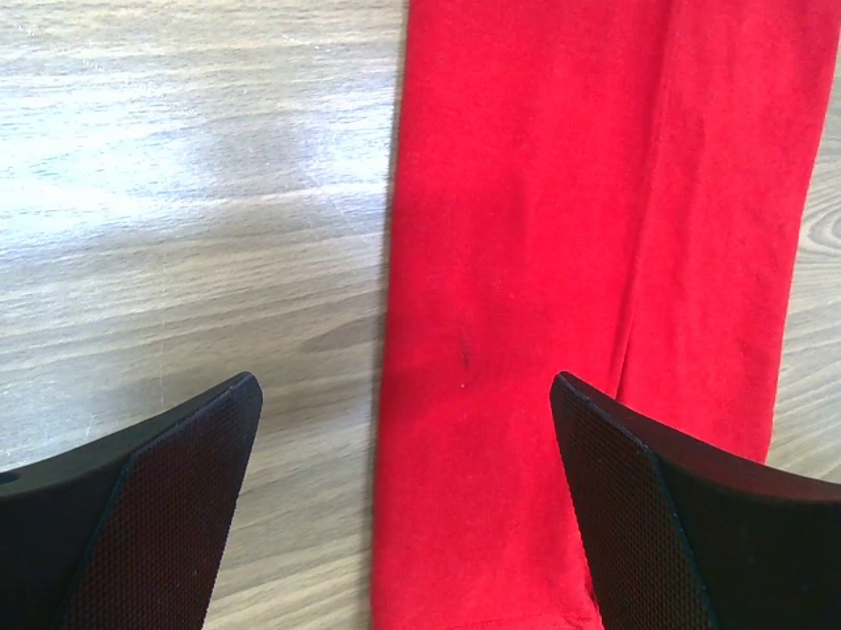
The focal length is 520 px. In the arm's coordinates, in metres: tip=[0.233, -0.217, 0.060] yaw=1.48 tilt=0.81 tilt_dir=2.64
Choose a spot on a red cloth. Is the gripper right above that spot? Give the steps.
Red cloth: at (606, 158)
Spot straight below the gripper: (358, 354)
Gap right in the image ≈ 0.110 m
Gap up in the image ≈ 0.076 m
Image right, in the arm's axes = (cos(yaw), sin(yaw)) = (cos(1.48), sin(1.48)) = (0.091, 0.996)
Image up, in the arm's axes = (-sin(yaw), cos(yaw)) = (-0.996, 0.091)
Move = gap right × image right + gap up × image up = 0.110 × (0.091, 0.996) + 0.076 × (-0.996, 0.091) = (-0.066, 0.116) m
New position = tip + move = (0.233, -0.217) + (-0.066, 0.116) = (0.167, -0.101) m
Distance to move = √((-0.066)² + 0.116²) = 0.133 m
Lined up (within 0.02 m)? 0.133 ≥ 0.02, so no
